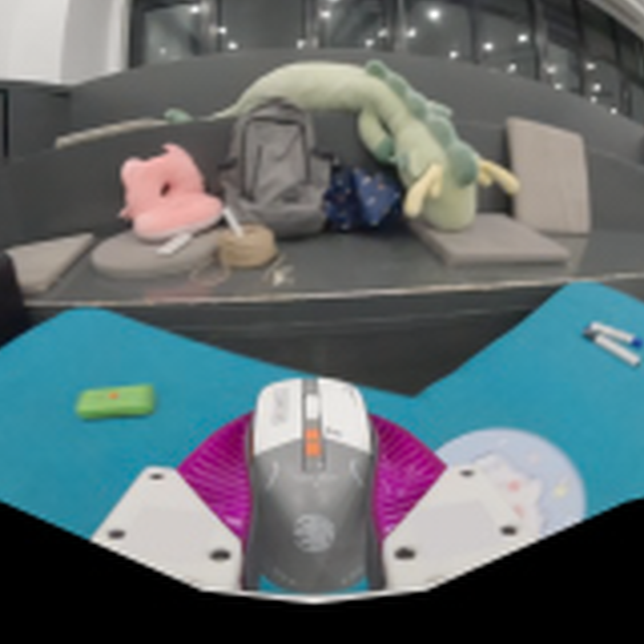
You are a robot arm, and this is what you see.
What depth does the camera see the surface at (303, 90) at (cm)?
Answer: 104.7
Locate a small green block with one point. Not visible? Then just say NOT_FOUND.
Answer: (114, 404)
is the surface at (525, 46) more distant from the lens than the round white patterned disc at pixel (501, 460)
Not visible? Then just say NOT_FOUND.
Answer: yes
